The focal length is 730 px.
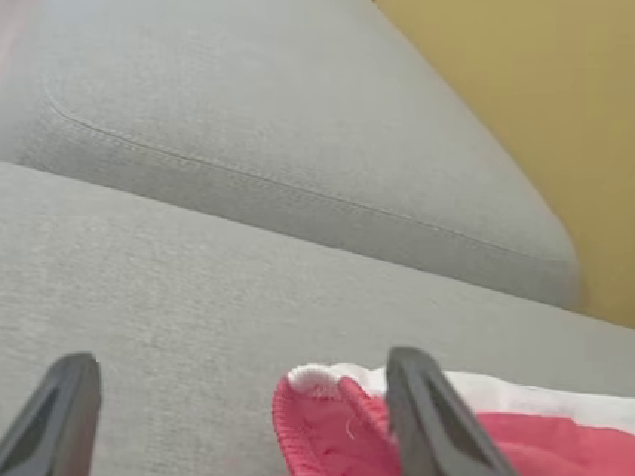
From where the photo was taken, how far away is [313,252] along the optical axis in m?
0.43

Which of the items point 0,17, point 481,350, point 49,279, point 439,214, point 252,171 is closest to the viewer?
point 49,279

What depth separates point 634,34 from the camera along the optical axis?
2.756 feet

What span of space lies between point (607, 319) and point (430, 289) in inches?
15.00

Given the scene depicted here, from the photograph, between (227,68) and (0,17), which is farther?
(0,17)

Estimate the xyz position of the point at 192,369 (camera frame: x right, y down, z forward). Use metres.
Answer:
(-0.049, 0.052, 0.279)

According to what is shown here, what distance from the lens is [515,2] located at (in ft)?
3.55

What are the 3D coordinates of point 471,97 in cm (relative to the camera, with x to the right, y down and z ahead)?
(22.0, -20.3, 111.2)

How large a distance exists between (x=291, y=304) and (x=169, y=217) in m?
0.10

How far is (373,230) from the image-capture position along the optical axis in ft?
2.04

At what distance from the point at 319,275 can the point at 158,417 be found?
16.8 centimetres

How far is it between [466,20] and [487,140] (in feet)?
1.32

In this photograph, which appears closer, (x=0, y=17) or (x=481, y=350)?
(x=481, y=350)

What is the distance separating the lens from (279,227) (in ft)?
1.96

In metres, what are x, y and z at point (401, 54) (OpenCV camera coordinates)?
(0.112, -0.250, 1.044)

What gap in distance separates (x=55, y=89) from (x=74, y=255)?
0.29m

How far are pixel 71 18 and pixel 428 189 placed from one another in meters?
0.37

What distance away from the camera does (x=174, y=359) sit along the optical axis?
0.923 ft

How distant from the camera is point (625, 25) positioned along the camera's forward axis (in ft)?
2.82

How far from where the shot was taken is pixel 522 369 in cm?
38.7

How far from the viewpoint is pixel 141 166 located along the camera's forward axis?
55.4 centimetres

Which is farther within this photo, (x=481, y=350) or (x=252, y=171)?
(x=252, y=171)

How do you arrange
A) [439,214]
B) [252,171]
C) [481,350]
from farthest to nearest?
1. [439,214]
2. [252,171]
3. [481,350]
